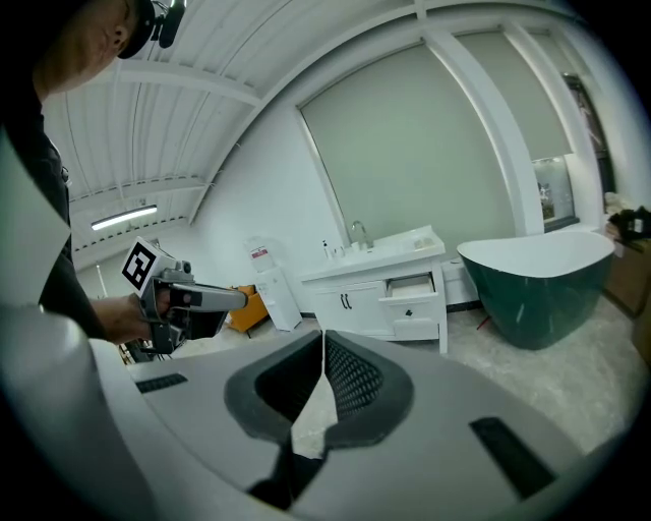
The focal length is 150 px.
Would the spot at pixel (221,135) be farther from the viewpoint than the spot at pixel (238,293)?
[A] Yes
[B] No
A
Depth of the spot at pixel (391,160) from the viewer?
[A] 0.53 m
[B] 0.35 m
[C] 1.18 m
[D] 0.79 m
C
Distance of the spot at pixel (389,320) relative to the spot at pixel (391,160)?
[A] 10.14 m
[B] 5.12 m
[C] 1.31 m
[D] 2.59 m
C
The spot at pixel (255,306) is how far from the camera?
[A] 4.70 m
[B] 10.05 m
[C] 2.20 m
C
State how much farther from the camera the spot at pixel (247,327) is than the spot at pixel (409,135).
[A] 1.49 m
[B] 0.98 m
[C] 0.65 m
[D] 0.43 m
B
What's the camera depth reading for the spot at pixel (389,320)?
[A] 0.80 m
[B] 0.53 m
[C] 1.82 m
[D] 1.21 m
A
